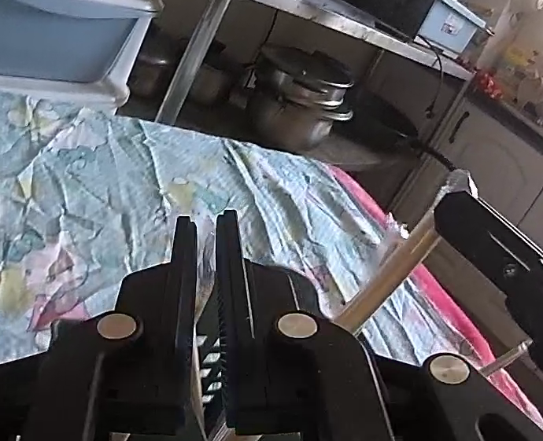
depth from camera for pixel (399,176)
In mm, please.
That's 1700 mm.

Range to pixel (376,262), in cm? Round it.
60 cm.

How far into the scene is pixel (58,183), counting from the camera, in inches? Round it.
Maybe 17 in.

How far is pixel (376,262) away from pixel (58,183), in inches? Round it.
~15 in

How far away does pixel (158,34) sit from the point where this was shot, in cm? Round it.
104 cm, roughly.

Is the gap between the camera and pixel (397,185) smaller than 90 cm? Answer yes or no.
No

